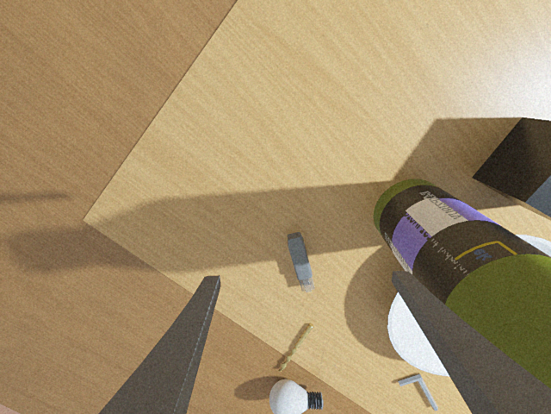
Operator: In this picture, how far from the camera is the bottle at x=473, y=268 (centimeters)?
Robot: Approximately 12.1 centimeters.
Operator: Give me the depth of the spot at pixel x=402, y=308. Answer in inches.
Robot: I'd say 9.7 inches.
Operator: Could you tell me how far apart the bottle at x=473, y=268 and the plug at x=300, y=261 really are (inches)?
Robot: Best guess: 5.1 inches.
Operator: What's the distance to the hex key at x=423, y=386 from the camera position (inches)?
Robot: Somewhere near 11.8 inches.
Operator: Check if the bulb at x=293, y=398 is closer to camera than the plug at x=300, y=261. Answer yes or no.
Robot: no
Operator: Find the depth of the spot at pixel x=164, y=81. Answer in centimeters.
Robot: The camera is 19.0 centimeters from the spot at pixel x=164, y=81.
